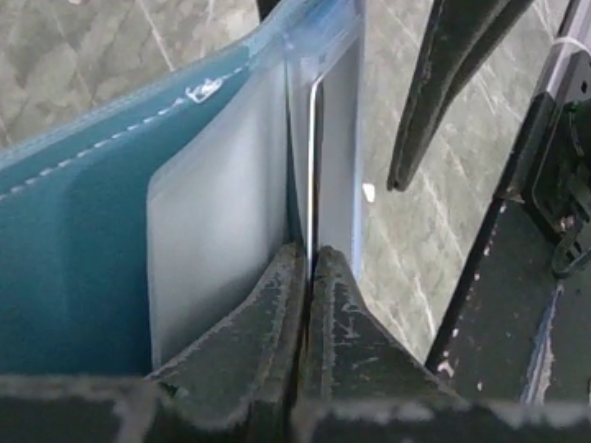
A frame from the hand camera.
1. Say how far the point at (458, 420) is from the point at (378, 97). Use centimetres. Use a full sentence.
The distance of the point at (458, 420) from the point at (378, 97) is about 35.4cm.
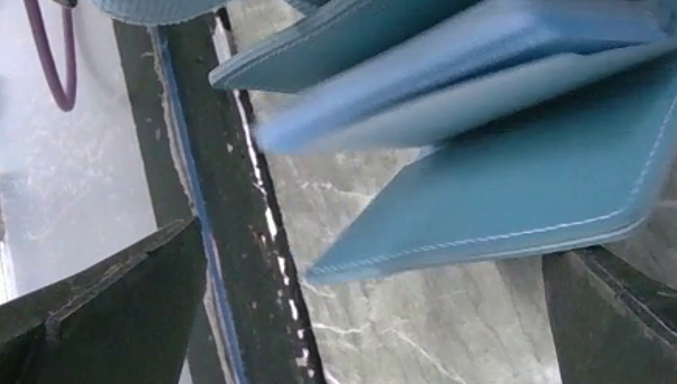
2. Say how far the point at (317, 16) is from the point at (128, 86). Use centimetres. Use a full sentence.
The distance of the point at (317, 16) from the point at (128, 86) is about 31.5cm.
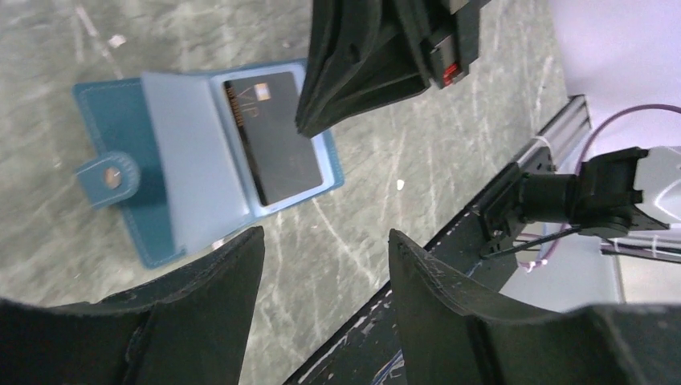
3. Say how far the point at (660, 119) is from the point at (152, 211). Use centimetres. Use a full sentence.
The distance of the point at (660, 119) from the point at (152, 211) is about 73.0cm.
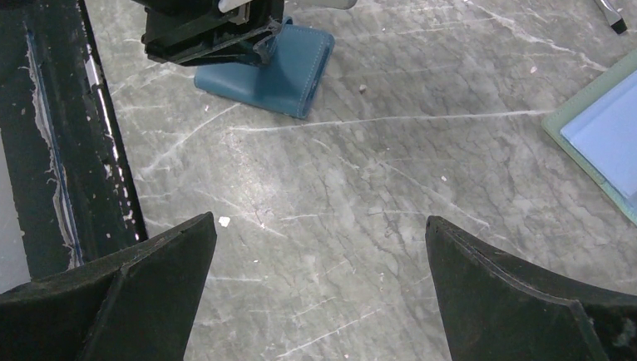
4. Say how far the point at (101, 110) is from the point at (11, 124). Use centimetres. Use a full sentence.
The distance of the point at (101, 110) from the point at (11, 124) is about 10.4cm.
